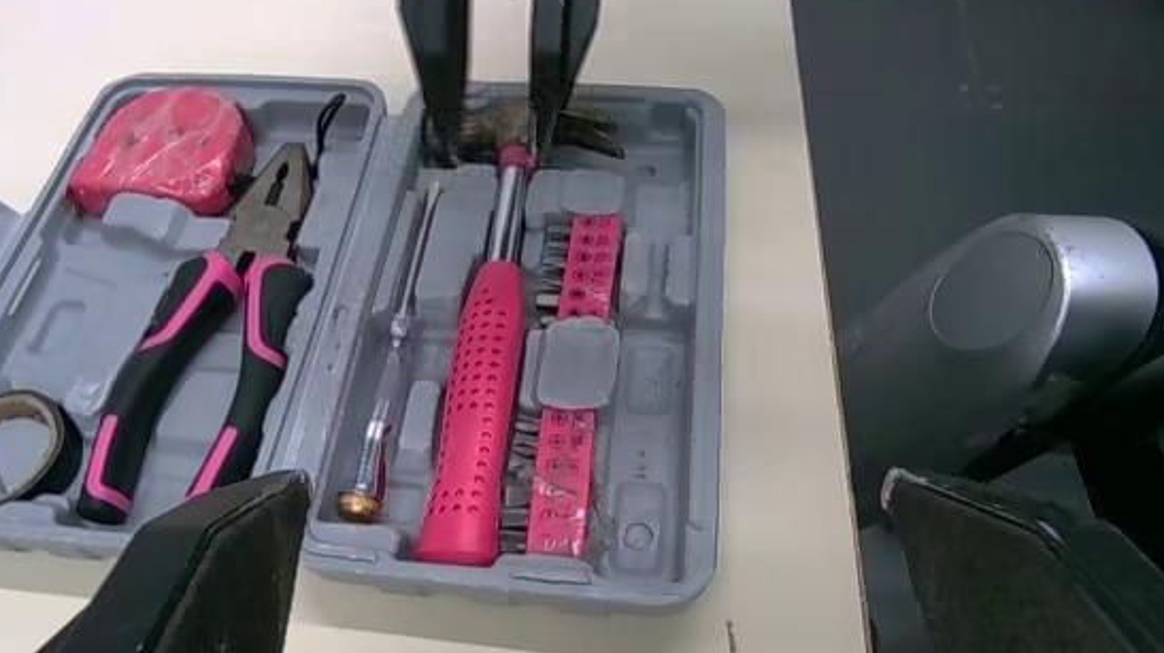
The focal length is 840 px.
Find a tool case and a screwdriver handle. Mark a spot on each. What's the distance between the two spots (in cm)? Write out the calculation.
Tool case: pixel (60, 281), depth ~ 29.9 cm
Screwdriver handle: pixel (201, 292), depth ~ 27.5 cm
Offset in the image plane ~ 6.1 cm
Depth offset = 29.9 - 27.5 = 2.4 cm
Straight-line distance = sqrt(offset in the image plane**2 + depth offset**2) = sqrt(6.1**2 + 2.4**2) = 6.6 cm
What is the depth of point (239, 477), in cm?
24.3
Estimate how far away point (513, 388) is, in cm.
25.6
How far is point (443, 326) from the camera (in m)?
0.277
